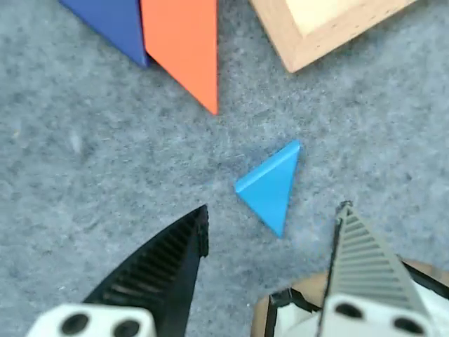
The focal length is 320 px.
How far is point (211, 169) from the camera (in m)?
0.146
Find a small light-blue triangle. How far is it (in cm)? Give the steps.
Location: (271, 185)
Edges: (238, 179), (291, 189)
Size in the image = √((291 - 238)² + (189 - 179)²) = 54 px
Real size ≈ 2.4 cm
Distance = focal length · real size / size in the image = 320 · 2.4 / 54 = 14.2 cm
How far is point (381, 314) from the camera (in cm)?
7.1
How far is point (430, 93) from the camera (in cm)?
13.1
